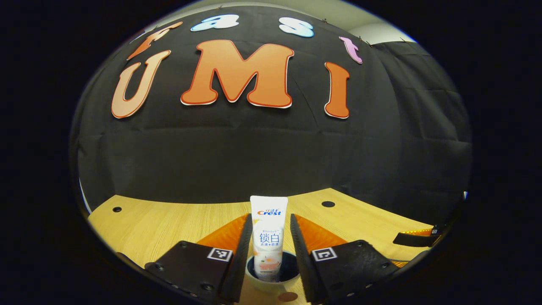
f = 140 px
Operator: which of the toothpaste at column 268, row 237 and the spot at pixel column 271, row 188 does the camera see from farther away
Robot: the spot at pixel column 271, row 188
Operator: In terms of depth, which comes first from the camera: the spot at pixel column 220, row 172 or the spot at pixel column 371, row 131?
Robot: the spot at pixel column 220, row 172
Operator: Which one's further back, the spot at pixel column 239, row 81 or the spot at pixel column 341, row 108?
Robot: the spot at pixel column 341, row 108
